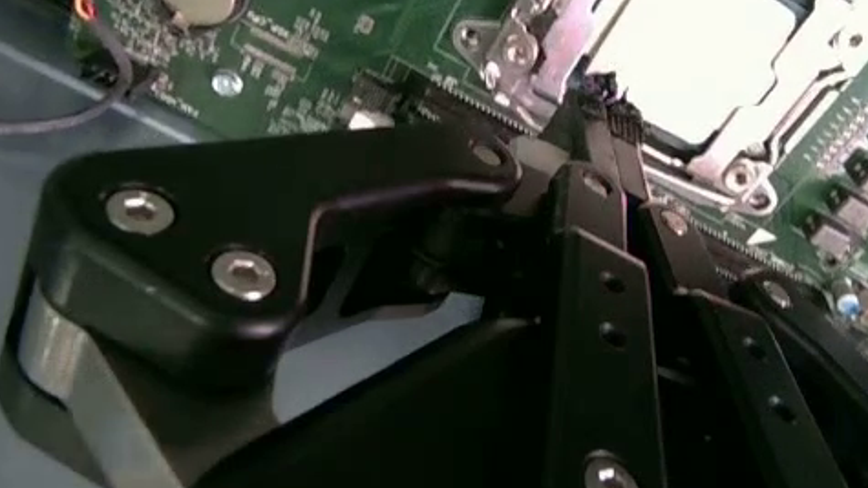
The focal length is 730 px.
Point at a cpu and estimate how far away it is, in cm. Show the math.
Location: (695, 44)
Edges: (627, 4), (763, 93)
Size in pixels = sqrt((763 - 627)^2 + (93 - 4)^2) = 163 px
Actual size: about 4.2 cm
Depth = focal length * actual size / size in pixels = 730 * 4.2 / 163 = 18.8 cm
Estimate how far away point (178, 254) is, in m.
0.069
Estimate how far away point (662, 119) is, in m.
0.189
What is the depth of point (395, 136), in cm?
10.4
